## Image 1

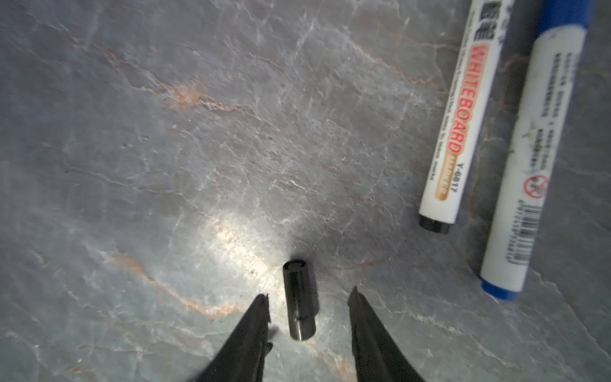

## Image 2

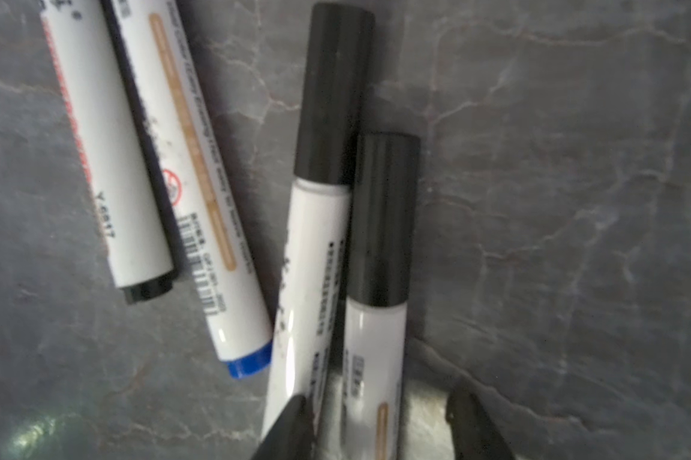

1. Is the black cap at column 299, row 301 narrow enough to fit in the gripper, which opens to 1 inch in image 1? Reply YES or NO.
YES
